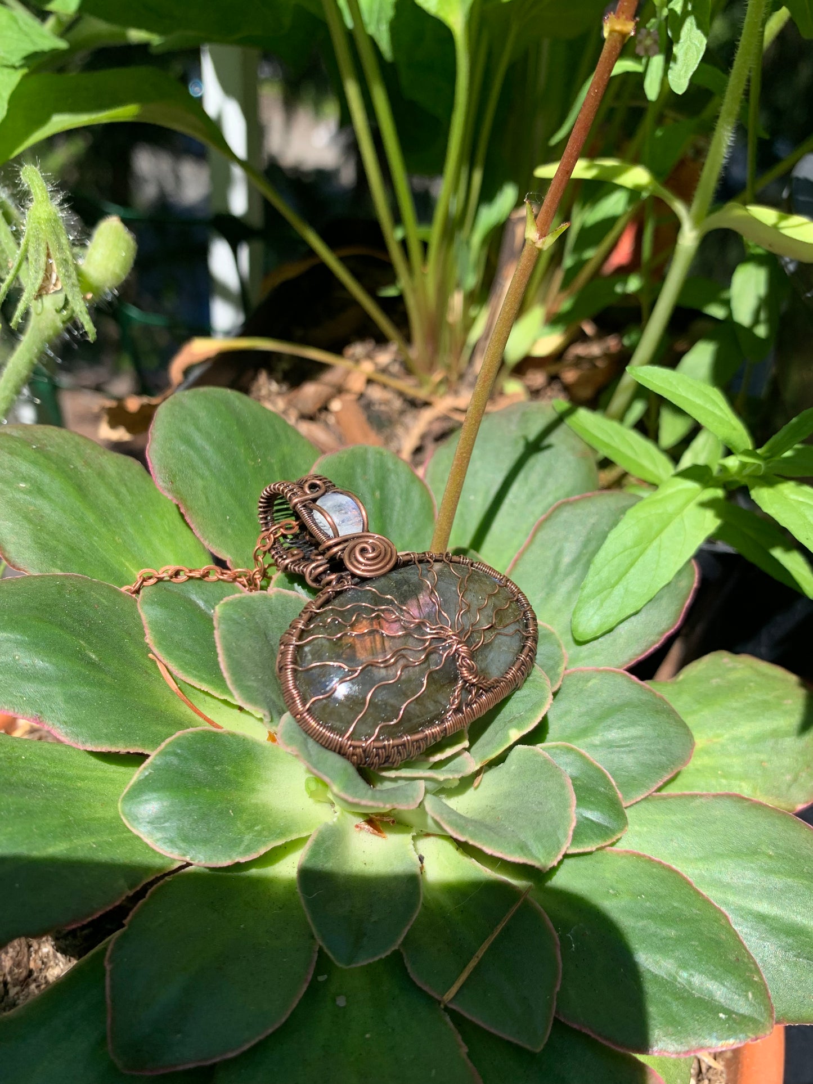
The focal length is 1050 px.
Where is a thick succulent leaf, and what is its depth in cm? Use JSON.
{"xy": [650, 958], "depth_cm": 16.2}
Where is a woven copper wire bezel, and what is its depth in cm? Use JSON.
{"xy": [439, 728], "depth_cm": 16.1}
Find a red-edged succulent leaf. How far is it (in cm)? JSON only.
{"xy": [463, 938], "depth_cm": 16.3}
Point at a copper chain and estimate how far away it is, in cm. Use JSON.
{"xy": [221, 574], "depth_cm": 19.5}
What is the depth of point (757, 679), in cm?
20.0
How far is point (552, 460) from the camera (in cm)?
21.9
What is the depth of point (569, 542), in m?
0.206
